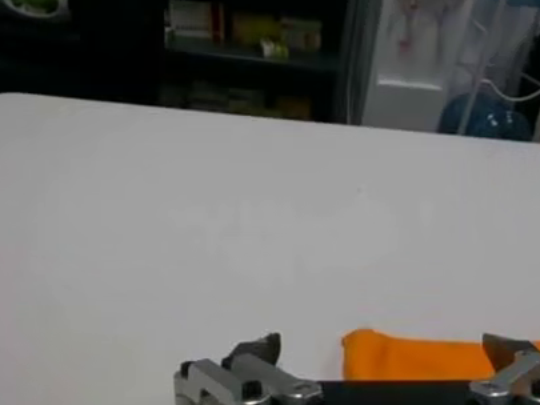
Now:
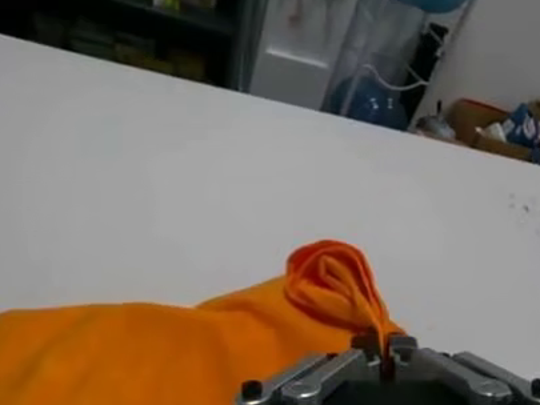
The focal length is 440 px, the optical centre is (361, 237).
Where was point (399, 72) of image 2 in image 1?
[512, 81]
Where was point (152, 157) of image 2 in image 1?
[372, 238]
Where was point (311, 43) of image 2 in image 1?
[423, 66]
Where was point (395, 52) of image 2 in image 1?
[505, 61]
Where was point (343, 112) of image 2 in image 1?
[461, 131]
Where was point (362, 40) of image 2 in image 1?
[468, 54]
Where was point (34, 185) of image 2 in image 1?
[251, 306]
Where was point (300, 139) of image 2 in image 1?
[521, 182]
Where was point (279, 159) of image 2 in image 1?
[513, 214]
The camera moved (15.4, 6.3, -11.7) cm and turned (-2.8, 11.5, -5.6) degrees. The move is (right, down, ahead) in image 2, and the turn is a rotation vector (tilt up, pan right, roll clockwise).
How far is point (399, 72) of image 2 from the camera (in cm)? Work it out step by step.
Same point in image 1: (512, 81)
Lens distortion: small
Without the rotation = (512, 81) rotated by (2.8, -11.5, 5.6) degrees = (435, 76)
Parallax in x = 435 - 399 = 36 px
Pixels from centre = 435 - 361 = 74 px
Depth = (focal length · move right - pixels from centre · move ahead) / parallax = (440 · 15.4 - 74 · (-11.7)) / 36 = (6776 - (-865.8)) / 36 = 7641.8 / 36 = 212.3 cm
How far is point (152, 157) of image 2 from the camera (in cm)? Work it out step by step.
Same point in image 1: (372, 238)
Lens distortion: small
Without the rotation = (372, 238) rotated by (2.8, -11.5, 5.6) degrees = (284, 213)
Parallax in x = 284 - 152 = 132 px
Pixels from centre = 284 - 361 = -77 px
Depth = (focal length · move right - pixels from centre · move ahead) / parallax = (440 · 15.4 - (-77) · (-11.7)) / 132 = (6776 - 900.9) / 132 = 5875.1 / 132 = 44.5 cm
